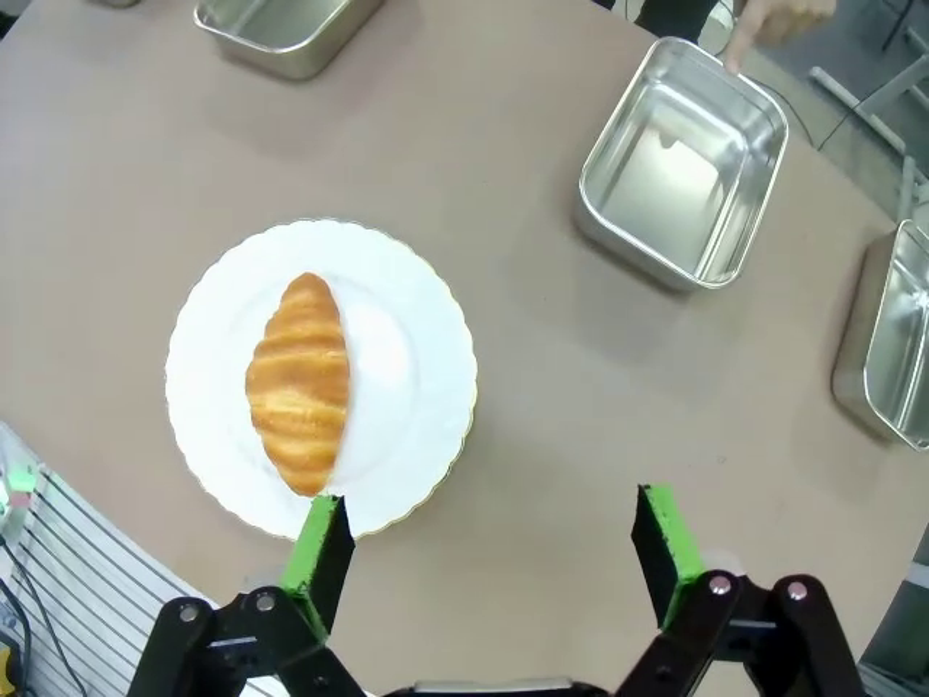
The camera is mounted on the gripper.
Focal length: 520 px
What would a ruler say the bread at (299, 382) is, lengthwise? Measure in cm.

roughly 14.4 cm

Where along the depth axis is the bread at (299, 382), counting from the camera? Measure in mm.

roughly 312 mm

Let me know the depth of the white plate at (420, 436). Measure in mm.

roughly 349 mm

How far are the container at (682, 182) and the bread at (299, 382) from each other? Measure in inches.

roughly 12.8 in

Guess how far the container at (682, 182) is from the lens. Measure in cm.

roughly 37.8 cm

